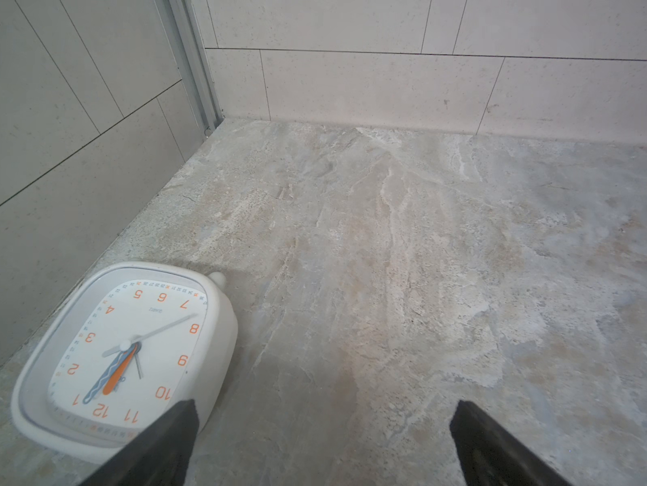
Please report the distance between the lens and point (636,29). Use metres. Round it.
0.30 meters
Please report the distance between the lens and the white clock at (125,357). Use metres. Round it.
0.14 meters
Please report the distance between the lens and point (433,405). Use metres. Round it.
0.16 meters
Please report the distance between the lens and point (140,273). Use metres. Round it.
0.16 meters
Please report the distance between the lens and point (50,88). Use metres. Round it.
0.24 meters
Please report the distance between the lens and point (225,135). Use metres. Round it.
0.39 meters
How far off is the white clock at (125,357) from point (636,29) (metres)? Round it.
0.53 meters
Checking: how far is point (602,314) from my camera right now (metres)? Round it.
0.19 meters
